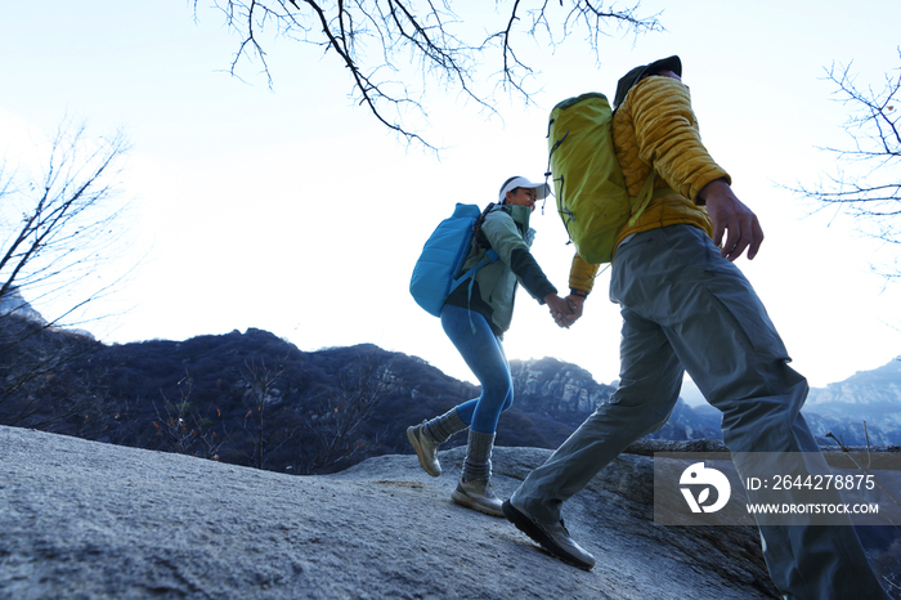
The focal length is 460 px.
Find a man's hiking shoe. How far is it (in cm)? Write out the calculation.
Location: (550, 537)
Edges: (503, 507), (594, 565)
Size in pixels = sqrt((594 - 503)**2 + (565 - 507)**2) = 108 px
True size ~ 31.9 cm
Depth = focal length * true size / size in pixels = 460 * 31.9 / 108 = 135.9 cm
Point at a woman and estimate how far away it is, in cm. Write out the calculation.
Location: (484, 339)
Edges: (456, 501), (520, 177)
Size in pixels = sqrt((520 - 456)**2 + (501 - 177)**2) = 330 px
True size ~ 136.7 cm
Depth = focal length * true size / size in pixels = 460 * 136.7 / 330 = 190.6 cm
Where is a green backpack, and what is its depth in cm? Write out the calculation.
Location: (590, 177)
Edges: (575, 97), (606, 262)
Size in pixels = sqrt((606 - 575)**2 + (262 - 97)**2) = 168 px
True size ~ 48.7 cm
Depth = focal length * true size / size in pixels = 460 * 48.7 / 168 = 133.3 cm
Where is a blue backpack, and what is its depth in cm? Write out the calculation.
Location: (447, 258)
Edges: (422, 307), (475, 205)
Size in pixels = sqrt((475 - 422)**2 + (307 - 205)**2) = 115 px
True size ~ 50.0 cm
Depth = focal length * true size / size in pixels = 460 * 50.0 / 115 = 200.0 cm
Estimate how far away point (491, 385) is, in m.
1.831
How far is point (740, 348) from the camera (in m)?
1.006
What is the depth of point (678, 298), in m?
1.130
